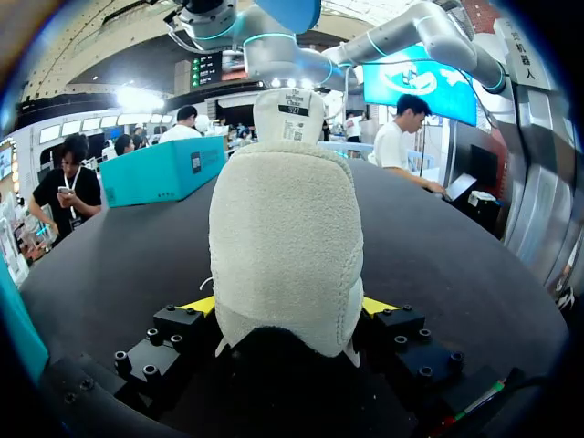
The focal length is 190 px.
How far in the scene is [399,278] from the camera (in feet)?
0.545

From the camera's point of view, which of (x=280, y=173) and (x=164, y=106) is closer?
(x=280, y=173)

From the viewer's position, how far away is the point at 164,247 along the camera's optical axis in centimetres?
21.9

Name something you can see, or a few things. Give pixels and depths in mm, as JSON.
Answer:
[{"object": "white shoe", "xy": [284, 241], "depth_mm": 62}]

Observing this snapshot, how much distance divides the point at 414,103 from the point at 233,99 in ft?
20.355

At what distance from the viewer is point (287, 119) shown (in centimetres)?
9.2

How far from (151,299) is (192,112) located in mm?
1631

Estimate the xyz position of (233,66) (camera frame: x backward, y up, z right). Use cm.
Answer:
(-452.1, 511.6, -185.8)

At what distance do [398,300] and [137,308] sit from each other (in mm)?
238

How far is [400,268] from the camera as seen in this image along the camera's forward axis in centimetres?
18.0

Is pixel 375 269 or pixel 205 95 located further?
pixel 205 95

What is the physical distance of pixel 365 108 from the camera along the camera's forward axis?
4.479 metres

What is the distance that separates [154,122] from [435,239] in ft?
23.535

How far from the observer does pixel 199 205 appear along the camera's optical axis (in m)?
0.356

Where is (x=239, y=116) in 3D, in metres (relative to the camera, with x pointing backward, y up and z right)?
(-5.365, 3.436, -1.628)

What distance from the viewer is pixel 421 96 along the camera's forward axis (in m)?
1.009

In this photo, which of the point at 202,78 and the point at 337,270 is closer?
the point at 337,270

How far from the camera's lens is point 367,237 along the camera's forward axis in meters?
0.240
